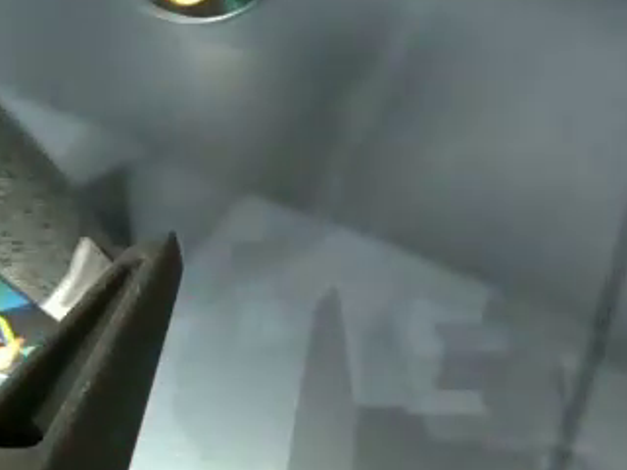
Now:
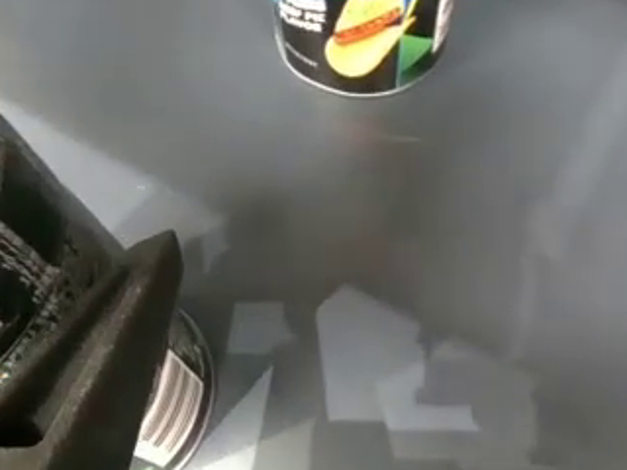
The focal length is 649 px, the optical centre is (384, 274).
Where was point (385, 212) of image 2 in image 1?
[230, 115]
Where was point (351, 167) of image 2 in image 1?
[202, 82]
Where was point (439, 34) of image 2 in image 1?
out of view
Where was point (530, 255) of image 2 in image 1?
[348, 136]
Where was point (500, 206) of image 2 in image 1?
[324, 102]
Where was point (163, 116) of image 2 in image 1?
[43, 56]
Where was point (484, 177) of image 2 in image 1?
[311, 80]
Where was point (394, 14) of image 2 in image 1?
out of view
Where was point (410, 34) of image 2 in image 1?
out of view
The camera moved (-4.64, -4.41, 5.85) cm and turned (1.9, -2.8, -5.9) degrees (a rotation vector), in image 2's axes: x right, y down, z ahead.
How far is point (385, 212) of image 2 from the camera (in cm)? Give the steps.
In image 1: (230, 115)
Lens distortion: small
With the camera's turn undone = (230, 115) rotated by (-1.9, 2.8, 5.9) degrees = (280, 126)
Shift in x = 280 - 385 = -105 px
Pixels from centre = 280 - 384 = -104 px
Depth = (focal length * move right - pixels from centre * move ahead) / shift = (649 * (-4.64) - (-104) * 5.85) / (-105) = (-3011.36 - (-608.4)) / (-105) = -2402.96 / (-105) = 22.9 cm
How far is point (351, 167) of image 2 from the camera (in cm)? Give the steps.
In image 1: (202, 82)
Lens distortion: small
With the camera's turn undone = (202, 82) rotated by (-1.9, 2.8, 5.9) degrees = (256, 92)
Shift in x = 256 - 351 = -95 px
Pixels from centre = 256 - 384 = -128 px
Depth = (focal length * move right - pixels from centre * move ahead) / shift = (649 * (-4.64) - (-128) * 5.85) / (-95) = (-3011.36 - (-748.8)) / (-95) = -2262.56 / (-95) = 23.8 cm
